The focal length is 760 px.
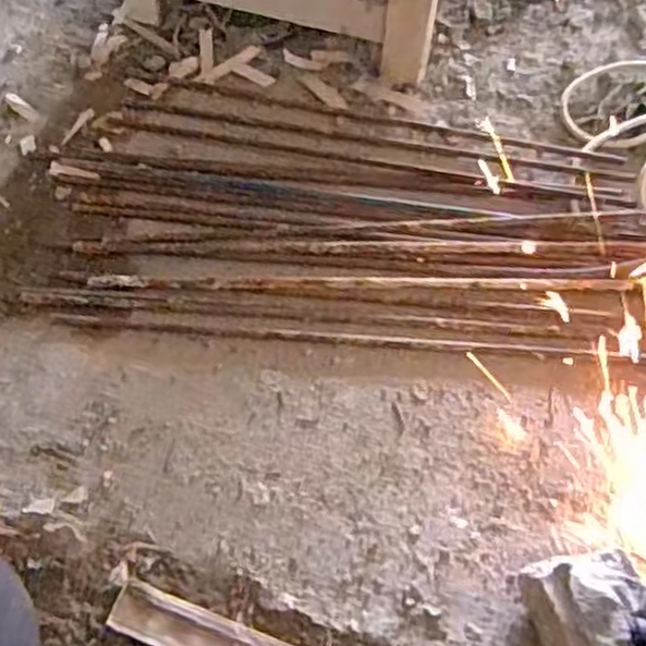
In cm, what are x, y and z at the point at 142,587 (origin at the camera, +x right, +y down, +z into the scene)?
(-15.9, 22.8, 66.7)

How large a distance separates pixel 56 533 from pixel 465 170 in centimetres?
60.6

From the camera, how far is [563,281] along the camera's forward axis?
2.682 ft

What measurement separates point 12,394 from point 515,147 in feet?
2.156

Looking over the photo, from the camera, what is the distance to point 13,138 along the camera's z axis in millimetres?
967

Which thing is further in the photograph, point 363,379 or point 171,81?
point 171,81

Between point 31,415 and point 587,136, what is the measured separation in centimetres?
73.8

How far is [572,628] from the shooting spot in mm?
607

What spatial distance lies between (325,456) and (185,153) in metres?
0.436

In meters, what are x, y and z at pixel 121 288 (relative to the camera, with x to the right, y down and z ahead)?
(-0.226, -0.040, 0.824)

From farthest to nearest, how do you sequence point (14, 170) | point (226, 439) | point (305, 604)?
point (14, 170) > point (226, 439) > point (305, 604)

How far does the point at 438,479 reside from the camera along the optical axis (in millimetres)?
728

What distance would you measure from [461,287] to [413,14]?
0.352 metres

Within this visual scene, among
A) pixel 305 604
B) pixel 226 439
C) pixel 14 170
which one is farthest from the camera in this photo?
pixel 14 170

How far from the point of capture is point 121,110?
3.276ft

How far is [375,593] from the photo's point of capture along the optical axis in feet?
2.195

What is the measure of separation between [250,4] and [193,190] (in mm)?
310

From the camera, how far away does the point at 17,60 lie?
3.458 feet

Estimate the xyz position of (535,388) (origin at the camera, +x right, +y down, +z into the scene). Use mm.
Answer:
(203, 60, 778)

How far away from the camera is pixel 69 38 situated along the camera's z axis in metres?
1.077

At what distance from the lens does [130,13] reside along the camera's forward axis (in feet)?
3.554

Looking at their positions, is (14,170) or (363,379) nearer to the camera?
(363,379)

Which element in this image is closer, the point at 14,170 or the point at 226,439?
the point at 226,439
